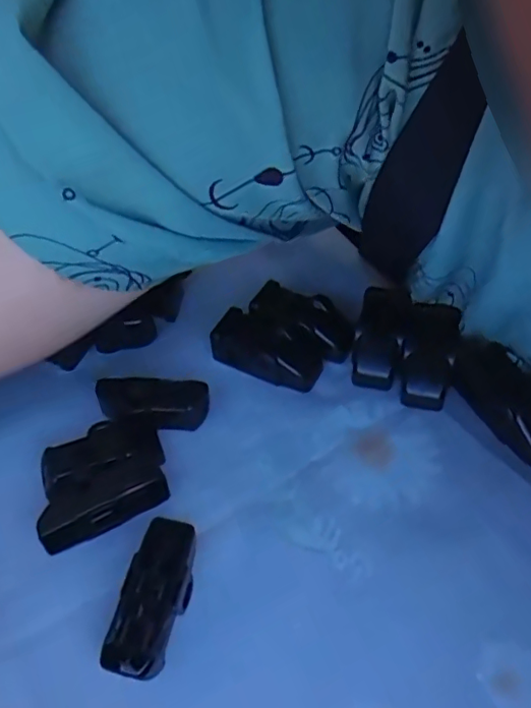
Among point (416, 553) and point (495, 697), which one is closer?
point (495, 697)

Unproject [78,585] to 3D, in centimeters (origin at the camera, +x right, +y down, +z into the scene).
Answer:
(-6.6, 8.2, 20.2)

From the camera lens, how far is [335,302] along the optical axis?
269 millimetres

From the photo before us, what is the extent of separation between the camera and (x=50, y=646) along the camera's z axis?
0.19m

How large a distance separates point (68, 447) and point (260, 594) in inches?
3.61

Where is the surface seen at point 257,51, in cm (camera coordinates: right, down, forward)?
(-0.2, -7.9, 14.8)

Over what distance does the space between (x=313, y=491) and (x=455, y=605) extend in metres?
0.06

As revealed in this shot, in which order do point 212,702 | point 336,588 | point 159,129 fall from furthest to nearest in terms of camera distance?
point 336,588
point 212,702
point 159,129

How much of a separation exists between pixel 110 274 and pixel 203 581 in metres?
0.11

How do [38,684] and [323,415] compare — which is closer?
[38,684]

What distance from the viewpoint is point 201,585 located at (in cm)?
19.9

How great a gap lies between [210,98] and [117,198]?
37 millimetres

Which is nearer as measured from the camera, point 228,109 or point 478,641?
point 228,109

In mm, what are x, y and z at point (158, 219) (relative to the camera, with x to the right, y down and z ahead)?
(-32, -40, 167)

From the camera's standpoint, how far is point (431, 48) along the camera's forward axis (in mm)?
151

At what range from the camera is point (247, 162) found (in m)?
0.17

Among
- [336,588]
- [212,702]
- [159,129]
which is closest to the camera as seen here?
[159,129]

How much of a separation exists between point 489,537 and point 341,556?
0.05 metres

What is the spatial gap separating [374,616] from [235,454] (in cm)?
8.3

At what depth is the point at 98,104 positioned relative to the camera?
0.15m

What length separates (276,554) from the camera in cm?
20.6

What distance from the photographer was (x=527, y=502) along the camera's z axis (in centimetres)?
21.0

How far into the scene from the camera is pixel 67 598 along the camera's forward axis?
0.20m
